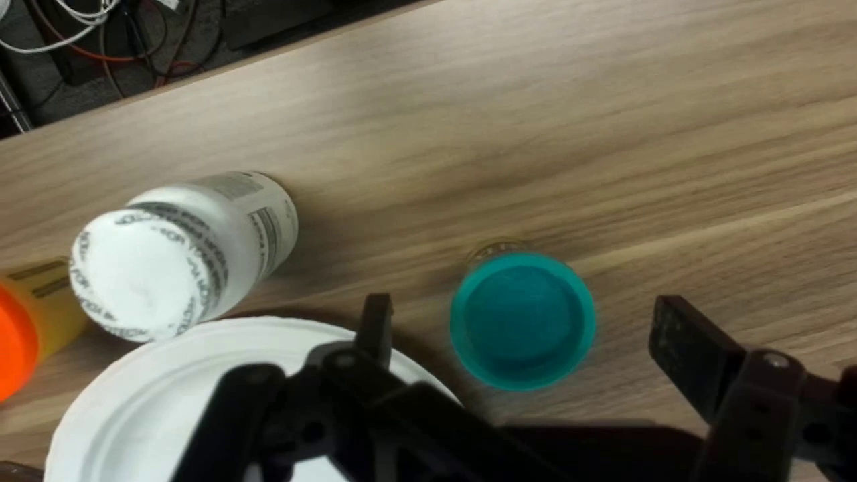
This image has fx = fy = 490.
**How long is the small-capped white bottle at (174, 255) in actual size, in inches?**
around 3.4 inches

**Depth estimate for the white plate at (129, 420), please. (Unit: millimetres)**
229 millimetres from the camera.

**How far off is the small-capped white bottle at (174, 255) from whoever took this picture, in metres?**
The camera is 0.136 metres from the small-capped white bottle at (174, 255).

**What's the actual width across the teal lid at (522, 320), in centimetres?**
It's about 5.0 centimetres across.

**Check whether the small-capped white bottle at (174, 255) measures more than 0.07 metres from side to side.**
No

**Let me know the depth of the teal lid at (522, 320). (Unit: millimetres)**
The camera is 174 millimetres from the teal lid at (522, 320).

